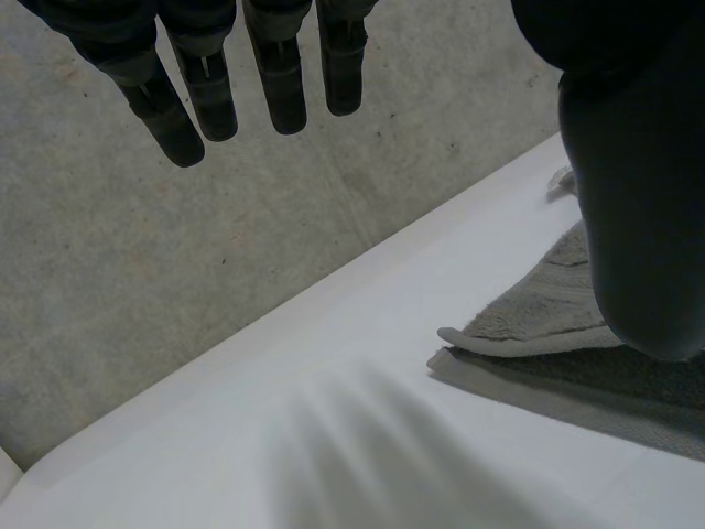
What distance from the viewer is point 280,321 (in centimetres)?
56.7

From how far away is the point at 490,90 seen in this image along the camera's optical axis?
749 mm

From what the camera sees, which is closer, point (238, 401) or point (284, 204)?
point (238, 401)

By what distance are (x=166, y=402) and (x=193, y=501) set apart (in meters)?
0.244

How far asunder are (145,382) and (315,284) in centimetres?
27.4

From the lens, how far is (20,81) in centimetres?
52.6

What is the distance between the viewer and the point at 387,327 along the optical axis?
36.5 cm

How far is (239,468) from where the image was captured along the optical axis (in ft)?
0.920

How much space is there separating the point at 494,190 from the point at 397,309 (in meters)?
0.336

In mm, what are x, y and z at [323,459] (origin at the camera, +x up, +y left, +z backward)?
(-108, 17, -245)

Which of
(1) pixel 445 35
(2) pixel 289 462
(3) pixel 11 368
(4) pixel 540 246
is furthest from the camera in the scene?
(1) pixel 445 35

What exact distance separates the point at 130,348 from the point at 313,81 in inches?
18.36

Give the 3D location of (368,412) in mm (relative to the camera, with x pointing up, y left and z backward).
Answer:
(-88, -9, -263)

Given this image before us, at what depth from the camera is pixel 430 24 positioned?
0.701 metres

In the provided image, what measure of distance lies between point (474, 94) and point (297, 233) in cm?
38.9

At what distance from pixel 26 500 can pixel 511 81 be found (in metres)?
0.897

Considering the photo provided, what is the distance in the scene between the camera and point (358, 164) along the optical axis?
26.78 inches

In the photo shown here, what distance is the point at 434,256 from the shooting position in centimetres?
48.1

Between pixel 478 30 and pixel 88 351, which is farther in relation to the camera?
pixel 478 30

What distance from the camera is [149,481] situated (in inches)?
13.05

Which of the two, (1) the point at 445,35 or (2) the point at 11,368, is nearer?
(2) the point at 11,368

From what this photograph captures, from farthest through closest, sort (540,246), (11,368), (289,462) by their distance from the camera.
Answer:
1. (11,368)
2. (540,246)
3. (289,462)

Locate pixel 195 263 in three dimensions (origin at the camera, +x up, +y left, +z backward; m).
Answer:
(0.006, 0.224, -0.612)
